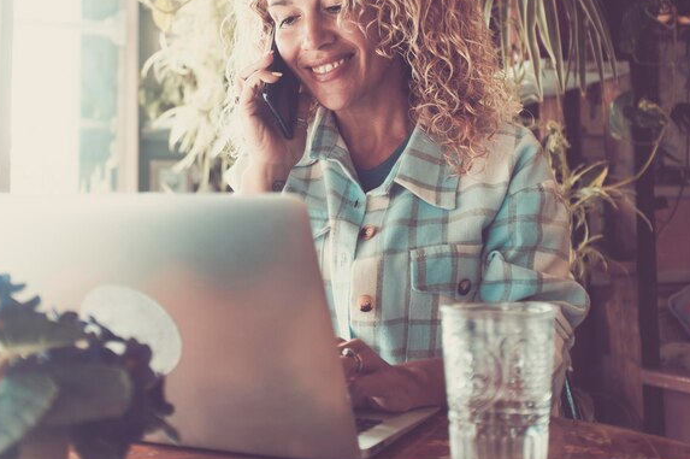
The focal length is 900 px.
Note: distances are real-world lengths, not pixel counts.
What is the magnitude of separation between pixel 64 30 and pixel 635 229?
6.62 ft

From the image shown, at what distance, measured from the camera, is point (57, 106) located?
3.12m

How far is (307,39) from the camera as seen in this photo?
1.48 meters

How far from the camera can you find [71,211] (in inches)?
25.7

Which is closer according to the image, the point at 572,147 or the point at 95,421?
the point at 95,421

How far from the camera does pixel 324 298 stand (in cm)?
62

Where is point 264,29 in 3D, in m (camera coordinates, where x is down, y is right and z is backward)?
(-0.37, -0.15, -1.68)

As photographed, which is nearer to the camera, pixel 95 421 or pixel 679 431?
pixel 95 421

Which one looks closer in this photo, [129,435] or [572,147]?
[129,435]

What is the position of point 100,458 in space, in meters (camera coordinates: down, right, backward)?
(0.15, -0.16, -0.59)

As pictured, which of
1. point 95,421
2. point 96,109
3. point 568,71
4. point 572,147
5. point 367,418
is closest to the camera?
point 95,421

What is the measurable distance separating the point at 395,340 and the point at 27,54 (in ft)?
6.78

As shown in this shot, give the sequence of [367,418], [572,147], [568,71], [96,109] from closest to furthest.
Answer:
[367,418]
[568,71]
[572,147]
[96,109]

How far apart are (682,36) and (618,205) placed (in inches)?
19.7

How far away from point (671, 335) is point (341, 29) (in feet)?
5.12

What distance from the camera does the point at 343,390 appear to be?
66 centimetres

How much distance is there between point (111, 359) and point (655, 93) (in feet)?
6.63

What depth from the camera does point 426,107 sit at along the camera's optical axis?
1506mm

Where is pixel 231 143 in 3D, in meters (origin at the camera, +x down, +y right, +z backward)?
(-0.18, -0.23, -1.86)

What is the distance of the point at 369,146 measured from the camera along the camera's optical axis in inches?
62.0

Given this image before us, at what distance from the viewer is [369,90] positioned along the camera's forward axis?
153cm

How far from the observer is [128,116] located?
325 cm

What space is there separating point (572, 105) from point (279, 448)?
2.10m
